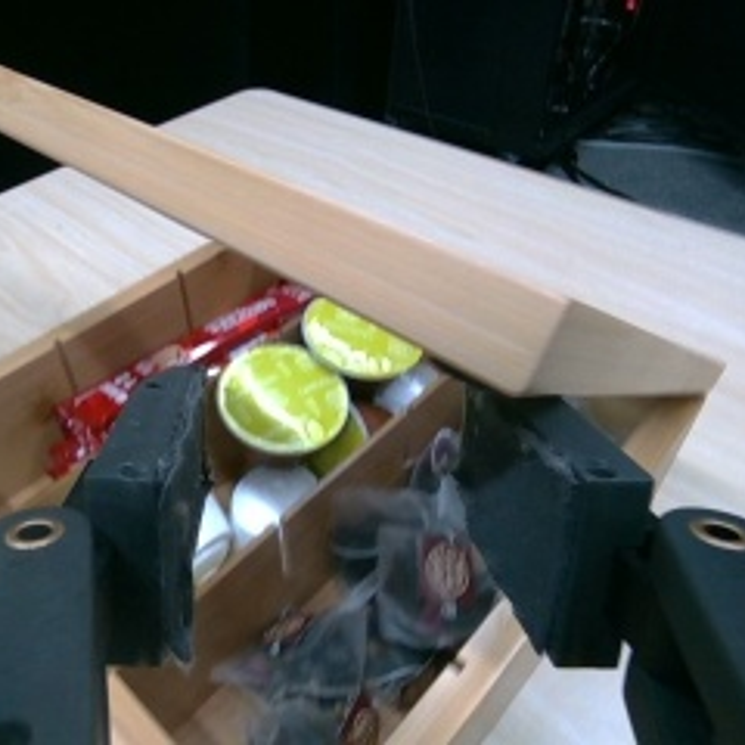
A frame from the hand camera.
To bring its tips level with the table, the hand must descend 7.1 inches.
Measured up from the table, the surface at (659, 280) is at 0.0 inches.
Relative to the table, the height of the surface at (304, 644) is 1.4 inches.
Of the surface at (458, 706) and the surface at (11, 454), the surface at (11, 454) is lower.
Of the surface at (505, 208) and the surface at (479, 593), the surface at (479, 593) is higher.
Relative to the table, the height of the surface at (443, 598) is 2.7 inches.
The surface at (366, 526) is 2.1 inches above the table.
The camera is 10.3 inches above the table.
